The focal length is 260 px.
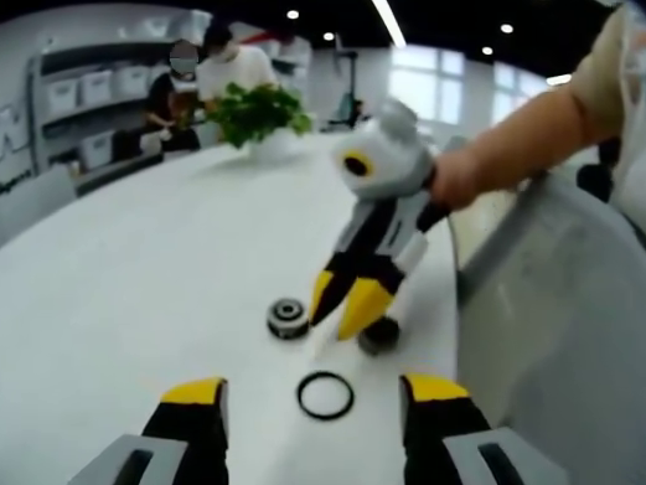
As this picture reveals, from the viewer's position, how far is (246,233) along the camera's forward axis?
0.423 metres

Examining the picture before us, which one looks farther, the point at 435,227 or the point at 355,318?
the point at 435,227

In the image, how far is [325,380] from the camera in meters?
0.201

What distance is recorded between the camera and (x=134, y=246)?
381 millimetres

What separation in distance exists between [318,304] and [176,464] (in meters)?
0.179

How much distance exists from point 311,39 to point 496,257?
218.00 inches

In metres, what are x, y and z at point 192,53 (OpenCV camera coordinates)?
(-1.172, -1.791, 1.778)

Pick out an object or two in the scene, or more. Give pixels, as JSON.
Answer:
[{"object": "ring", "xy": [324, 395]}]

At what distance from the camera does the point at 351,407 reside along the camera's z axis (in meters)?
0.178

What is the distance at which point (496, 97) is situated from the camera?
3575mm

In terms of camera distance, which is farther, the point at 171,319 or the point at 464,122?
the point at 464,122

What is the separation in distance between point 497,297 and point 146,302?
1.417ft

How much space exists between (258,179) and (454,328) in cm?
62.1

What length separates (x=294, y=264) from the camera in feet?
1.144

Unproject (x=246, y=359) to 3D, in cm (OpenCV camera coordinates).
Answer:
(-6.9, 10.5, 21.4)

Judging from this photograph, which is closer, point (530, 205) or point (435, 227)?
point (530, 205)

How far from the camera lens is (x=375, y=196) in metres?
0.240

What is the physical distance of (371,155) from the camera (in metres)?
0.200
